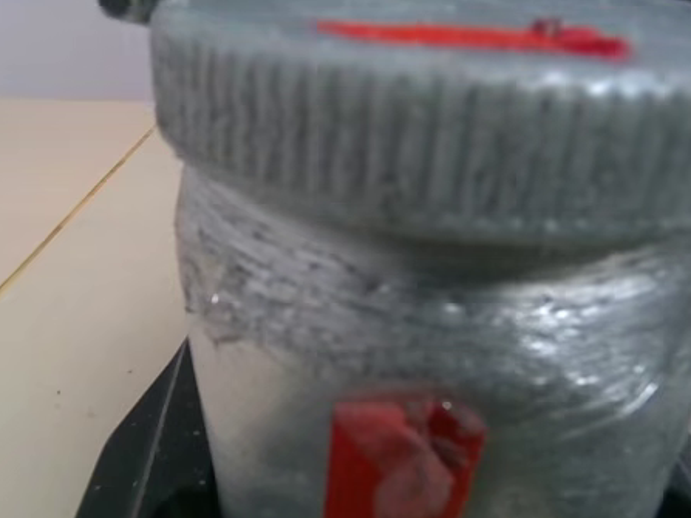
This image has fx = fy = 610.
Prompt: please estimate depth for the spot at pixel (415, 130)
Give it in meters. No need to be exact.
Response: 0.05

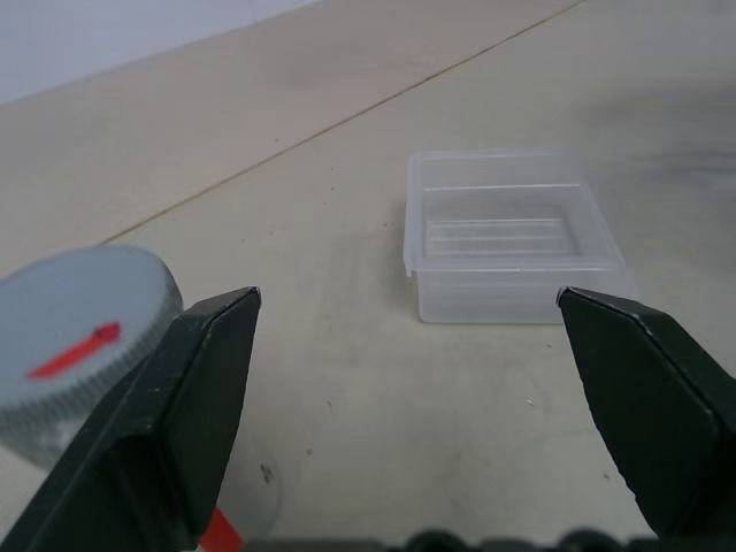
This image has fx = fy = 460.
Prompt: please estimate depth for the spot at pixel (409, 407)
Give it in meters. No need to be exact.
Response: 0.19

